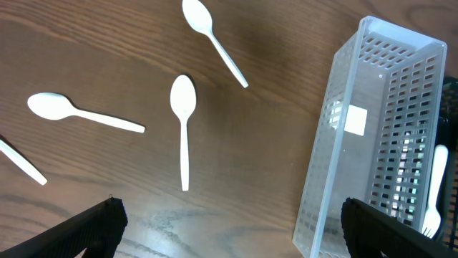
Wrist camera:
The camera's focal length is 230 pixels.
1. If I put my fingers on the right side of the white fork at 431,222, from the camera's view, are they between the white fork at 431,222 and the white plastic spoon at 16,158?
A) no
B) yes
A
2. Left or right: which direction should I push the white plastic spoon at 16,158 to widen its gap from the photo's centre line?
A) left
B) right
A
